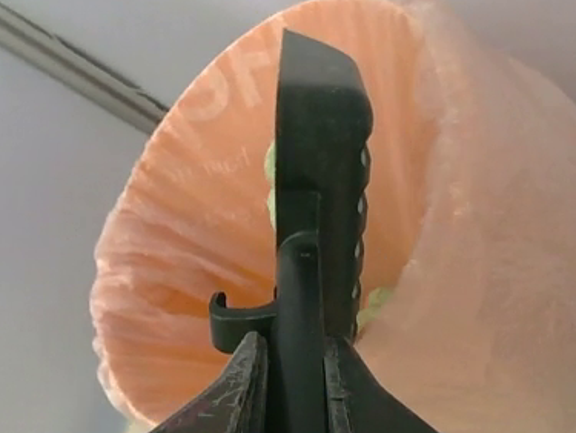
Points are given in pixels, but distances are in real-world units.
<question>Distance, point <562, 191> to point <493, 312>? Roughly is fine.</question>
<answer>~6cm</answer>
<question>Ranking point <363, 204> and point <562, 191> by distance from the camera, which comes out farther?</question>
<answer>The farther one is point <562, 191>.</answer>
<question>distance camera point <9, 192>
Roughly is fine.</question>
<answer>It's about 67cm away.</answer>
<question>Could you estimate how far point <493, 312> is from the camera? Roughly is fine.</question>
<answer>22cm or so.</answer>
